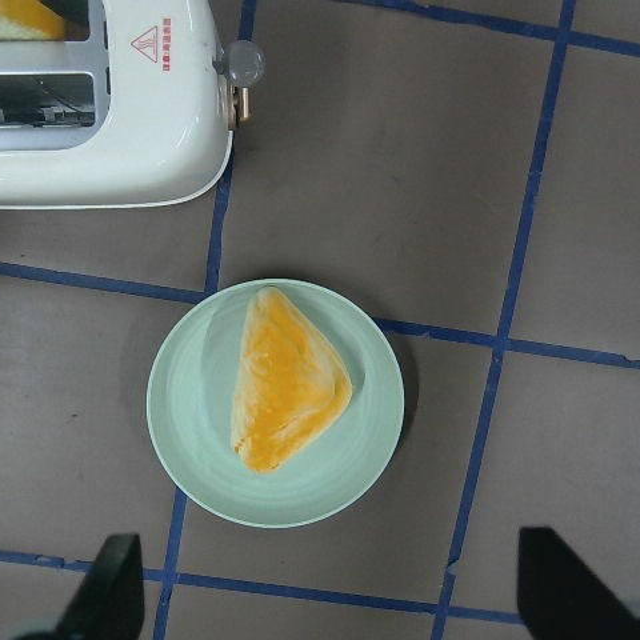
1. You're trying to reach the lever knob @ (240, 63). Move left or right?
left
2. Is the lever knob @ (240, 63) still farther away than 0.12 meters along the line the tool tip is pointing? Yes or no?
yes
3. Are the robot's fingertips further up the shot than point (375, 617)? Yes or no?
yes
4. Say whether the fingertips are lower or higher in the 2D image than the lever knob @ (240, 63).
lower
